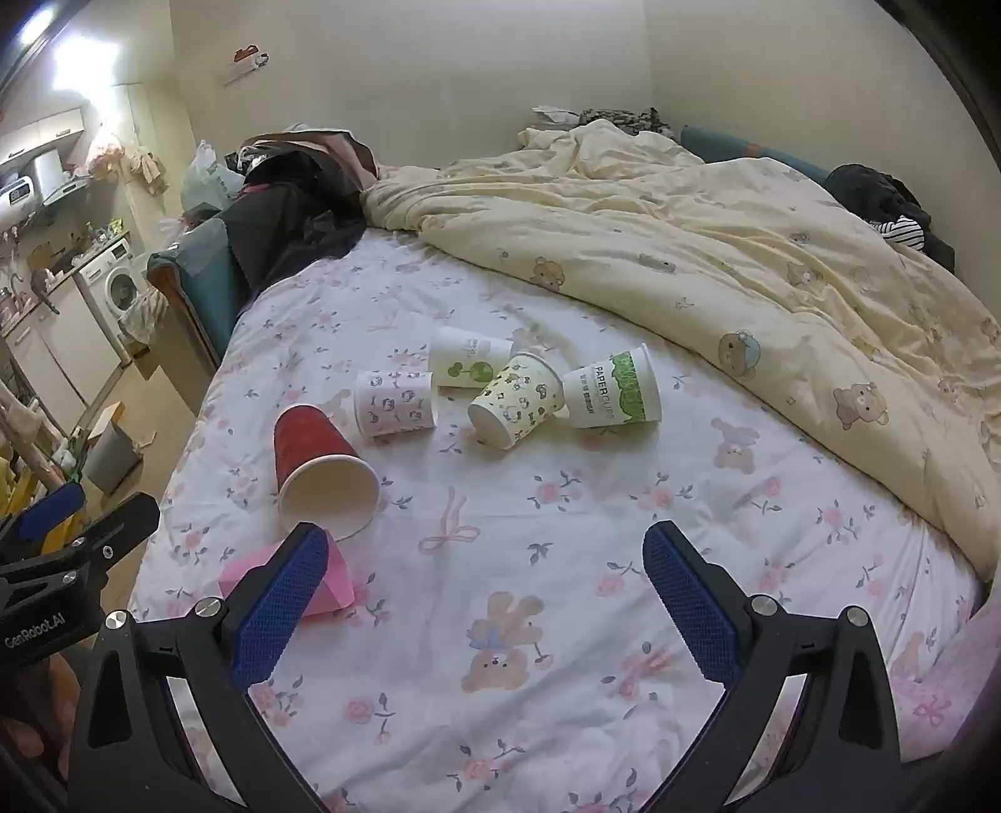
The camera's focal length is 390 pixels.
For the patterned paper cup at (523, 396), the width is 5.6 cm.
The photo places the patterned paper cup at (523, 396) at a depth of 33.0 cm.
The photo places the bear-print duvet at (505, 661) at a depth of 21.5 cm.
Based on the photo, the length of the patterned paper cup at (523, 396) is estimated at 8.9 cm.
